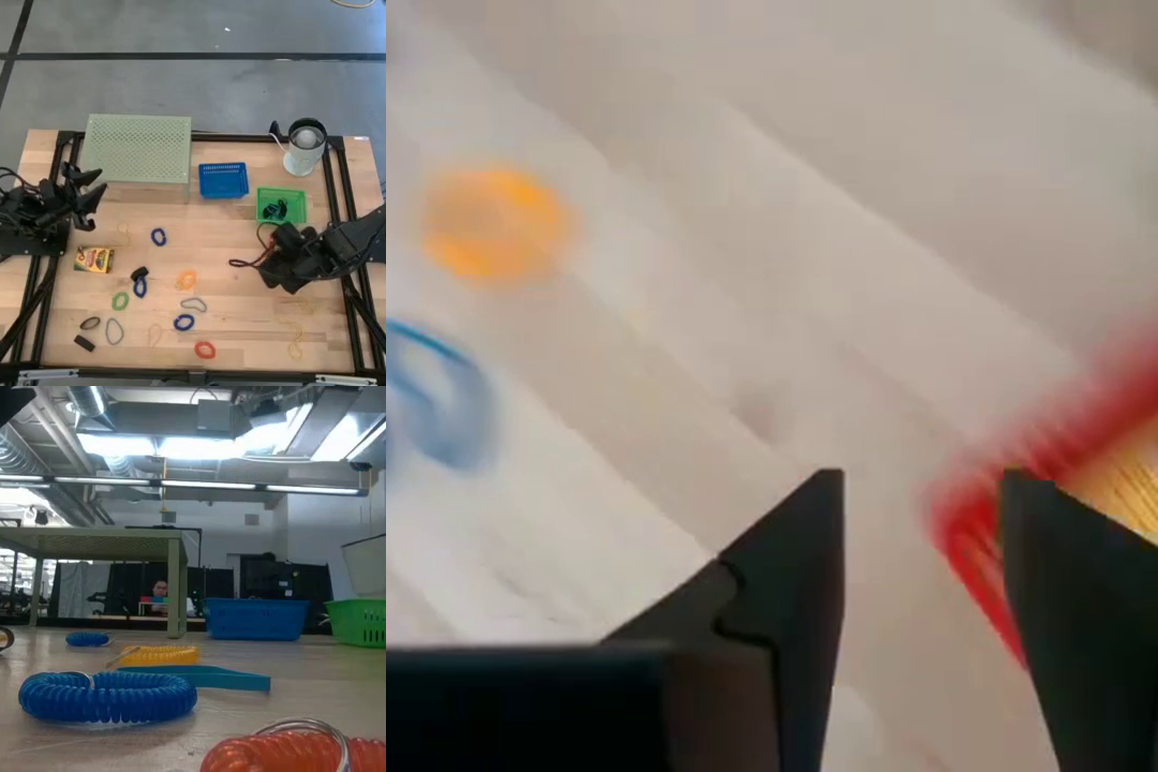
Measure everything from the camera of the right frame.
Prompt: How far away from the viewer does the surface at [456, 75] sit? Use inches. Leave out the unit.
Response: 13.0

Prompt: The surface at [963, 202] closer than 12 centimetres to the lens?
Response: no

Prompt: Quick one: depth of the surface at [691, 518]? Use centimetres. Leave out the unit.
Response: 27.4

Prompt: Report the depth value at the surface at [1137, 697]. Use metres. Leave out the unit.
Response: 0.061

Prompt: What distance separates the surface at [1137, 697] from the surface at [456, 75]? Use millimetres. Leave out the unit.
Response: 361

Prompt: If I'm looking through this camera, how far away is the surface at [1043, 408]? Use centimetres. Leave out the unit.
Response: 23.7

